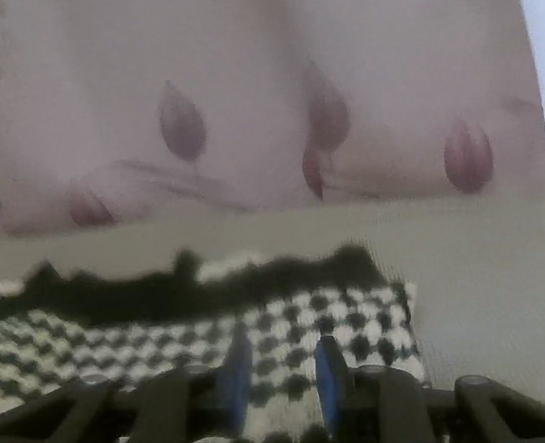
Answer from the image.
> The surface at <15, 123> or the surface at <543, 10>, farther from camera?
the surface at <15, 123>
> Estimate depth: the surface at <524, 257>. In mm, please.
333 millimetres
> Is the surface at <266, 236> more distant from the camera than 600 millimetres?
no
> Tell me the distance from the viewpoint to the surface at <141, 361>. In mm, please.
242 millimetres
> Distance, the surface at <146, 260> to the surface at <524, 257>? In mm, please.
334 millimetres
> Let me check the distance from the surface at <266, 236> to the surface at <471, 4>. In mm, please.
300 millimetres
